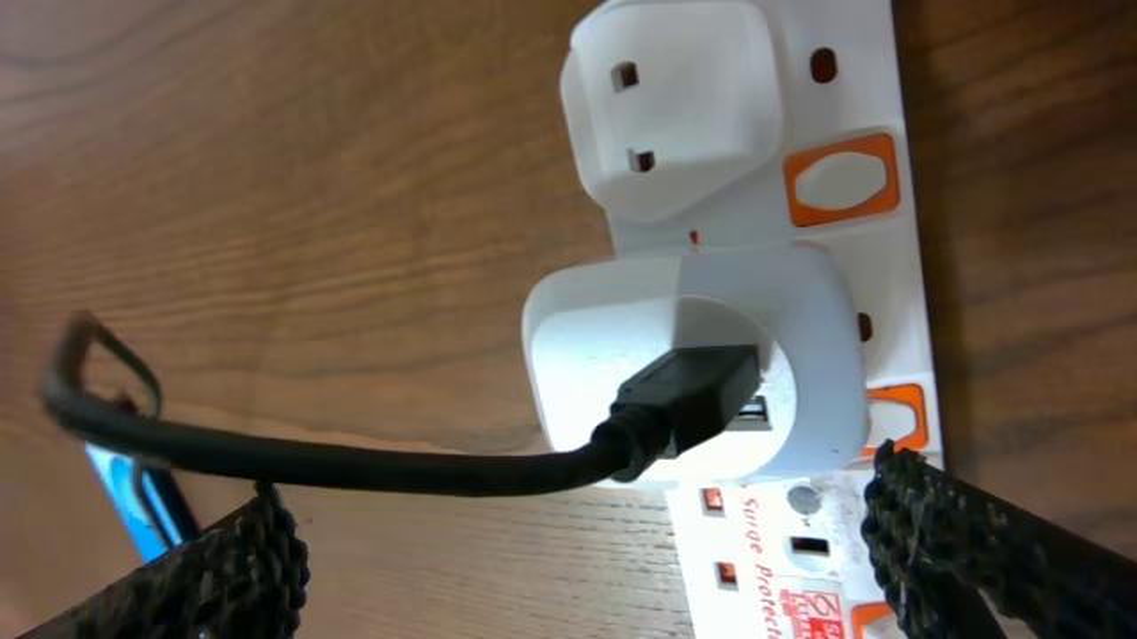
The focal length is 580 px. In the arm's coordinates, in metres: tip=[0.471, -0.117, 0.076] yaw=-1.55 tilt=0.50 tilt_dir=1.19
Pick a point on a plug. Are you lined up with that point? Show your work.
Plug: pixel (668, 73)
Where the gripper would land: (698, 371)
Offset right in the image ≈ -0.002 m
Offset up in the image ≈ 0.079 m
Image right, in the arm's axes = (cos(yaw), sin(yaw)) = (cos(-1.55), sin(-1.55)) = (0.021, -1.000)
Image up, in the arm's axes = (-sin(yaw), cos(yaw)) = (1.000, 0.021)
Move = offset right · image right + offset up · image up = -0.002 · (0.021, -1.000) + 0.079 · (1.000, 0.021) = (0.079, 0.004) m
Goal = tip + move = (0.471, -0.117) + (0.079, 0.004) = (0.550, -0.113) m
Length of the move = √(0.079² + 0.004²) = 0.079 m
Lined up (within 0.02 m)? 0.079 ≥ 0.02, so no
